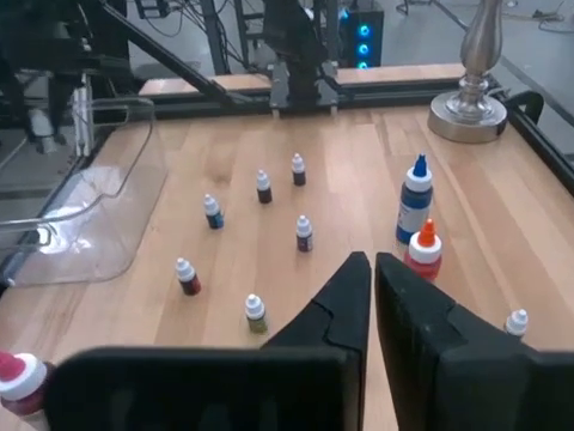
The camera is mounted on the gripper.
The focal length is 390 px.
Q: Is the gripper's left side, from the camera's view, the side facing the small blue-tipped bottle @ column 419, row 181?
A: no
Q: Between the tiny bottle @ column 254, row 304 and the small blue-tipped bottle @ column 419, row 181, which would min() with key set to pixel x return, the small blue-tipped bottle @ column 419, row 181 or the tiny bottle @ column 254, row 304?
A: the tiny bottle
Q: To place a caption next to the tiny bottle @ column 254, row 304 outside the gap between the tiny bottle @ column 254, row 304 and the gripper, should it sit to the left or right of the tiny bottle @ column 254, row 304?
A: left
